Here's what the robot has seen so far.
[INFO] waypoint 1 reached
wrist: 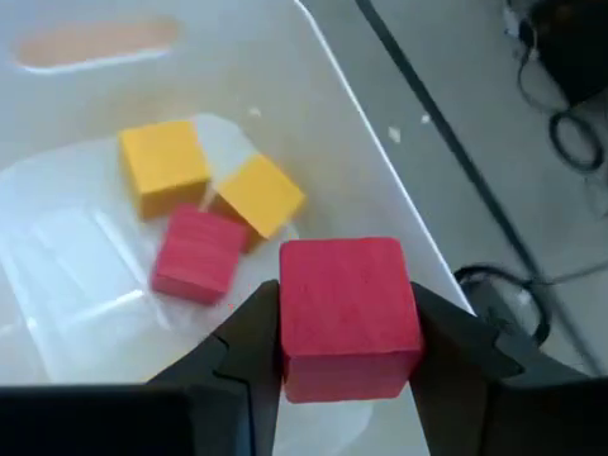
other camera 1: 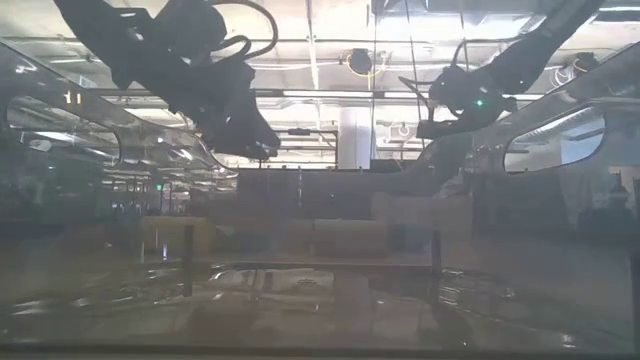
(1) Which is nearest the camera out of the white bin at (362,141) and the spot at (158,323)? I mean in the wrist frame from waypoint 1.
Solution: The white bin at (362,141)
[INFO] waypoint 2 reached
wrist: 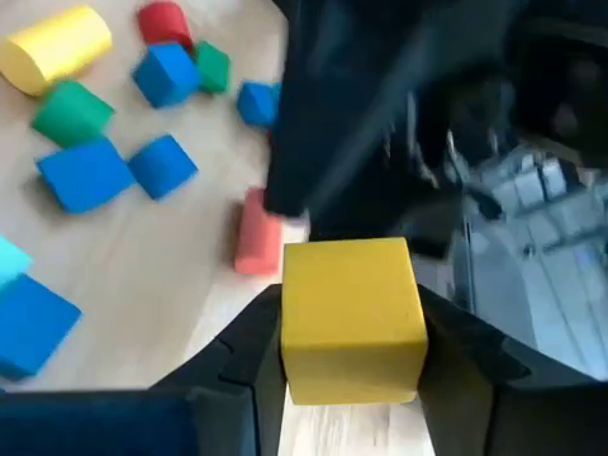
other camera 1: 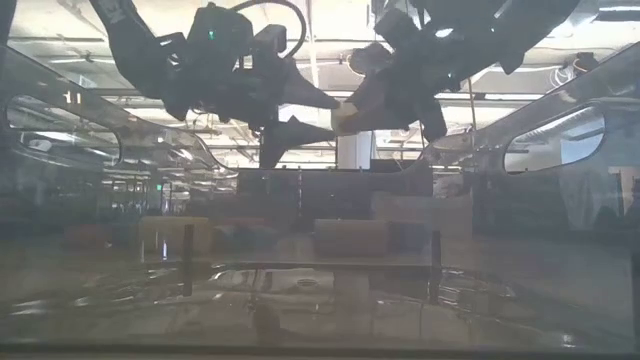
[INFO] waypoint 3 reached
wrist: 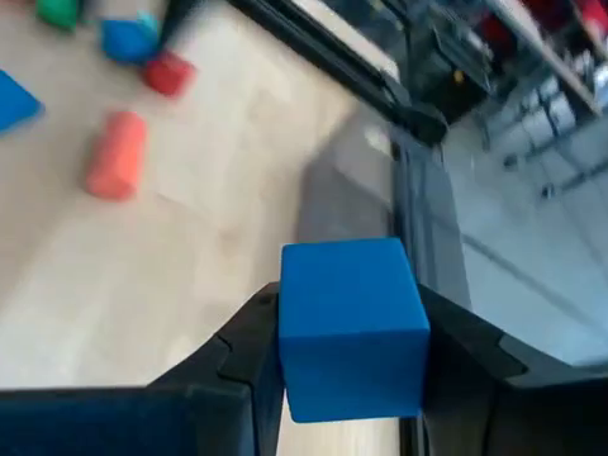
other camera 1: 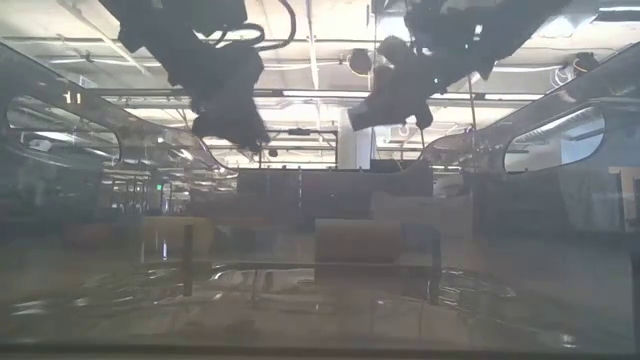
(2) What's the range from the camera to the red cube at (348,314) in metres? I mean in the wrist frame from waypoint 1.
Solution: 0.08 m
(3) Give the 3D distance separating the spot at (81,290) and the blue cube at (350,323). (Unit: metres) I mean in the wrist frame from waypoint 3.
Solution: 0.22 m
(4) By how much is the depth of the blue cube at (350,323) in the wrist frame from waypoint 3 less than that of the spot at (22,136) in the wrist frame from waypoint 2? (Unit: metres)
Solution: 0.13 m
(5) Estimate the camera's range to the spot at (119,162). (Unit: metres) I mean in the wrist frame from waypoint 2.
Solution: 0.22 m
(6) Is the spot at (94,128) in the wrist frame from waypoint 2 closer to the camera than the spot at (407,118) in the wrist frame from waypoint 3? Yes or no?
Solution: Yes
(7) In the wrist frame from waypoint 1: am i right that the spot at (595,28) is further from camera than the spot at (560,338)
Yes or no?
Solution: Yes
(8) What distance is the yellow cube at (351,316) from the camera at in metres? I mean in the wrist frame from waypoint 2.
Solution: 0.09 m
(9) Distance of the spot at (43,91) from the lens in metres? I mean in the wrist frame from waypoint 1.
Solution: 0.15 m
